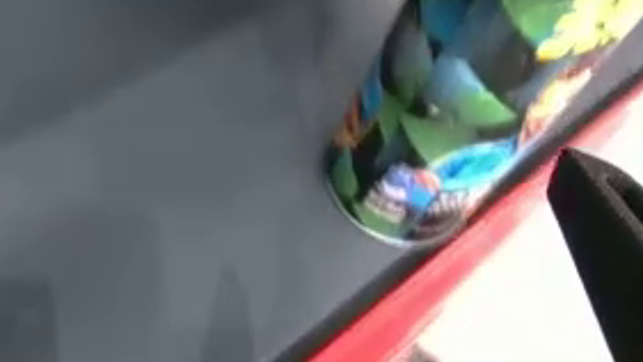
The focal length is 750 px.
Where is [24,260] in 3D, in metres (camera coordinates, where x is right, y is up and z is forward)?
(-0.112, -0.030, 0.268)

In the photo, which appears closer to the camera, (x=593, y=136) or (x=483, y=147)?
(x=483, y=147)

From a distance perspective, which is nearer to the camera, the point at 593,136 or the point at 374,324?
the point at 374,324

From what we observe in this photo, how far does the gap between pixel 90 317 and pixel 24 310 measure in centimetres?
2.4

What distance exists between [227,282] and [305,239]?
40 millimetres

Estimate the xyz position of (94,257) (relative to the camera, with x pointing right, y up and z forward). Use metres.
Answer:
(-0.087, -0.030, 0.278)

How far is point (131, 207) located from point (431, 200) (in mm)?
118

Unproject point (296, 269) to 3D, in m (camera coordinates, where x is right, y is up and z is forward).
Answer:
(-0.011, -0.036, 0.300)

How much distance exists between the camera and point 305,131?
1.115 feet

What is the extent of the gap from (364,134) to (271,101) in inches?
2.61

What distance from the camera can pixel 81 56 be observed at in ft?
1.073

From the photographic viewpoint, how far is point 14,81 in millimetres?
310

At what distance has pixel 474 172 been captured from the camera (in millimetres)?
285

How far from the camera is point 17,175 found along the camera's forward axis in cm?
28.6

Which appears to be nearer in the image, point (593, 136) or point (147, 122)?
point (147, 122)

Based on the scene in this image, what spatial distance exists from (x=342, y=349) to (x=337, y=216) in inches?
2.30

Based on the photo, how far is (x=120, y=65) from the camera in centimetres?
33.1

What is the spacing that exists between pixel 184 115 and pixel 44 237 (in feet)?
0.276

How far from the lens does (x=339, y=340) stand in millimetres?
290

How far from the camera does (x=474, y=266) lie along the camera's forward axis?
1.106 ft

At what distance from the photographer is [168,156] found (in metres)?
0.312
